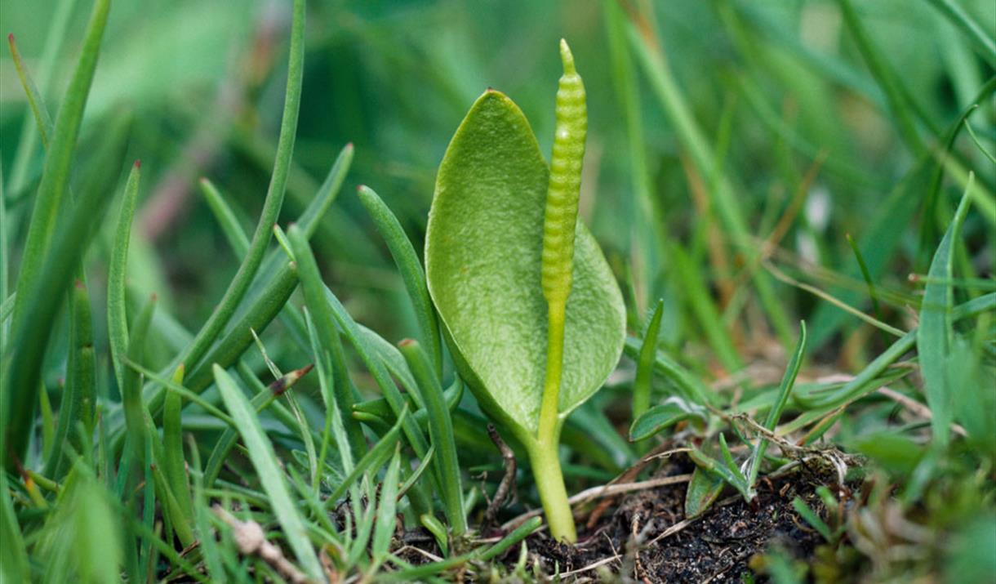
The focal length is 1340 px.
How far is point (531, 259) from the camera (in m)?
0.24
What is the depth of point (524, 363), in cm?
23.8
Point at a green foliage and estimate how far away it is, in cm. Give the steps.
Location: (509, 273)
Opposite edges: (473, 105), (535, 429)
Span in the image = sqrt((535 - 473)^2 + (429 - 105)^2) = 330 px
Physical span ≈ 5.8 cm
Depth = focal length * physical span / span in the image = 1340 * 5.8 / 330 = 23.6 cm
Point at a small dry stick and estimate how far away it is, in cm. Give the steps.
Location: (505, 479)
Opposite edges: (493, 425), (493, 523)
Span in the image = 523 - 425 = 98 px
Physical span ≈ 1.8 cm
Depth = focal length * physical span / span in the image = 1340 * 1.8 / 98 = 24.6 cm
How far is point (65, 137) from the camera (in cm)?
20.4
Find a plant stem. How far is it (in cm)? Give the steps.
Location: (552, 434)
Opposite edges: (552, 303), (553, 538)
Span in the image = sqrt((553 - 552)^2 + (538 - 303)^2) = 235 px
Physical span ≈ 4.1 cm
Depth = focal length * physical span / span in the image = 1340 * 4.1 / 235 = 23.4 cm
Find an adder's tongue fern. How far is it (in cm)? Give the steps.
Location: (561, 278)
Opposite edges: (553, 533), (569, 46)
Span in the image = sqrt((569 - 553)^2 + (533 - 46)^2) = 487 px
Physical span ≈ 8.2 cm
Depth = focal length * physical span / span in the image = 1340 * 8.2 / 487 = 22.6 cm
